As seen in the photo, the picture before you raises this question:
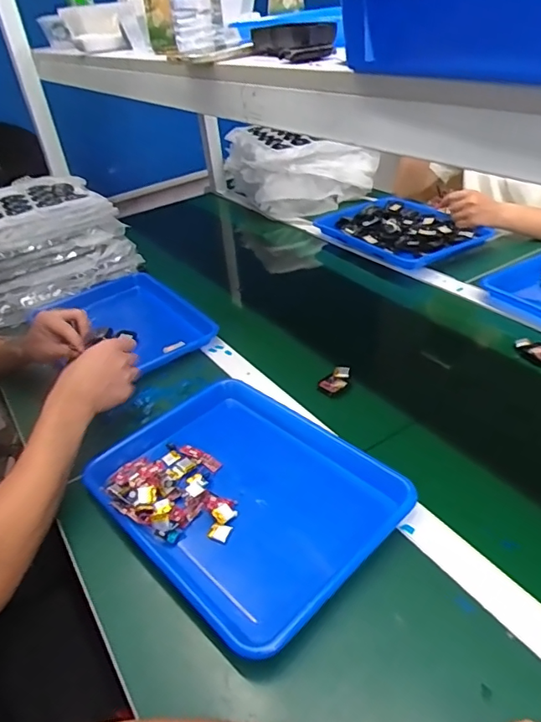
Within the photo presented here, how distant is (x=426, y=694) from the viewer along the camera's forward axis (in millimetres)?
445

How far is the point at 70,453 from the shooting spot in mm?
604

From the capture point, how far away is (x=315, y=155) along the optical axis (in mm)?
1242

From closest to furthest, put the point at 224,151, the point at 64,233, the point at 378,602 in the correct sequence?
the point at 378,602 < the point at 64,233 < the point at 224,151

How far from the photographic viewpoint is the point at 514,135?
327 mm

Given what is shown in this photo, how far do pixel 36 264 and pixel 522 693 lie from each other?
98.2 cm

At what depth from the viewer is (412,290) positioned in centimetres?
99.6

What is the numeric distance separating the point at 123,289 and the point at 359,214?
0.530 meters

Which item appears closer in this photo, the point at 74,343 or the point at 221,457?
the point at 221,457

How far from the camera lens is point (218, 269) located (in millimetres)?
1615

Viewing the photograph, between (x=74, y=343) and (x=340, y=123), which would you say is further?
(x=74, y=343)

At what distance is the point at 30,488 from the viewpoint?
545 millimetres

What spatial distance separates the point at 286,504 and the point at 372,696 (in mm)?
203

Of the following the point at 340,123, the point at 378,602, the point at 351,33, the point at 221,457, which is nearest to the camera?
the point at 351,33

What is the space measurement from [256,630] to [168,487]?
0.202 m

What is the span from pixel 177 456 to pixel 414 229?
668mm

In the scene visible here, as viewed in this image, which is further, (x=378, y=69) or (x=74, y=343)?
(x=74, y=343)

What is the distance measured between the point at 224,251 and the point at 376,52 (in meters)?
1.249

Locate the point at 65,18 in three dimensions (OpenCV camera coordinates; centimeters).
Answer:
(-33.8, -56.7, 86.0)

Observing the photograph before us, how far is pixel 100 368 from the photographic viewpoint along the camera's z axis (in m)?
0.641

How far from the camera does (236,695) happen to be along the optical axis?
43.6cm

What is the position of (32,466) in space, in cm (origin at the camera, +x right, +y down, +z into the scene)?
(-25.4, 11.2, 55.6)

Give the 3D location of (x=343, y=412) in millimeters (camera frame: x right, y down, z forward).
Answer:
(99, 69, 700)
